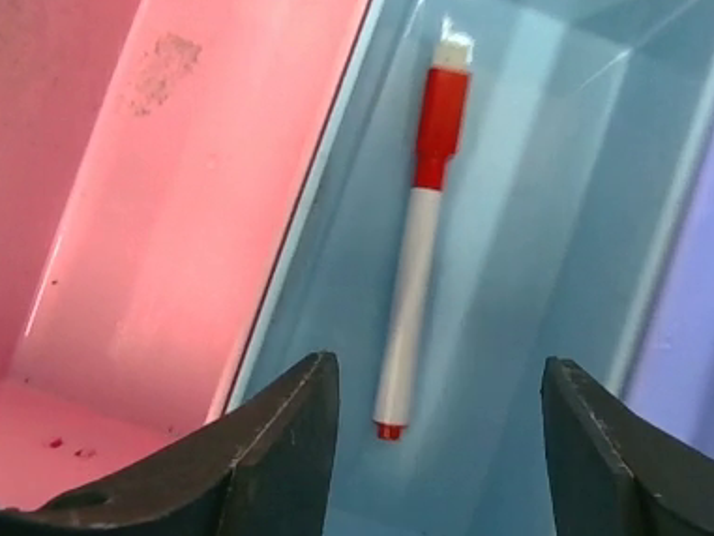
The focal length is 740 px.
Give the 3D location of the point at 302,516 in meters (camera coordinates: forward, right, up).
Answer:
(0.116, -0.008, -0.039)

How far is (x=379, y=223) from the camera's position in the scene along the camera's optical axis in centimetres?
22.0

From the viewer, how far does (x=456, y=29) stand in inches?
8.60

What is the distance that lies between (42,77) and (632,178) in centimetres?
14.4

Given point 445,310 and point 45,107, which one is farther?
point 445,310

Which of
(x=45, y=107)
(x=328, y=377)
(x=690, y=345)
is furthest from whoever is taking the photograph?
(x=690, y=345)

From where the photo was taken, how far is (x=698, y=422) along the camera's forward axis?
21.4 cm

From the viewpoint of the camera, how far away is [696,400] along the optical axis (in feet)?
0.704

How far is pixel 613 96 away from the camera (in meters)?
0.212

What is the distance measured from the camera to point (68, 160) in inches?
8.41

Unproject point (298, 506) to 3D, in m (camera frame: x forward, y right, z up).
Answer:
(0.113, -0.009, -0.036)

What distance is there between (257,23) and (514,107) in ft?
0.259

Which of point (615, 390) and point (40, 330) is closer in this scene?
point (615, 390)

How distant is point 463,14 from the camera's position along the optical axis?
0.715ft

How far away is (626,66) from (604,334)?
94 mm

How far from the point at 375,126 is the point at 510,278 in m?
0.060

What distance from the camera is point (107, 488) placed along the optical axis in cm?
8.4

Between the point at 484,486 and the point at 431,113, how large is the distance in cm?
10.9

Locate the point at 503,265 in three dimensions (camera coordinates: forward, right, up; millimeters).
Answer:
(216, 44, 1)

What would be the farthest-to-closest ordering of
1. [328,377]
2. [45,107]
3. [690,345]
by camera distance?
[690,345] → [45,107] → [328,377]

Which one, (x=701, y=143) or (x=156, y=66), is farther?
(x=156, y=66)

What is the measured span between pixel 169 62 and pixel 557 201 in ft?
0.395

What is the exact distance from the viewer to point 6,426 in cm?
18.9
